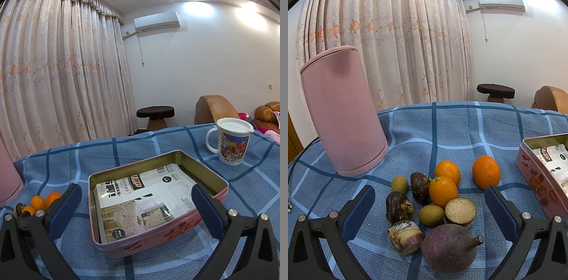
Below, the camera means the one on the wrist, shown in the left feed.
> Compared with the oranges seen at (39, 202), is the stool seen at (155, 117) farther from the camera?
yes
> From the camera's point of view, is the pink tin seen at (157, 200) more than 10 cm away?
yes
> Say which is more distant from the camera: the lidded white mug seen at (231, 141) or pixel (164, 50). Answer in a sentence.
Of the lidded white mug seen at (231, 141) and pixel (164, 50), the camera is farther from pixel (164, 50).
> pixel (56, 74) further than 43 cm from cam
yes
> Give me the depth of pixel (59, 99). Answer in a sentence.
The z-distance from the camera to pixel (59, 99) is 107.9 cm.
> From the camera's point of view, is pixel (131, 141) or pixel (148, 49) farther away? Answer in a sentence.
Of the two, pixel (148, 49) and pixel (131, 141), the farther is pixel (148, 49).
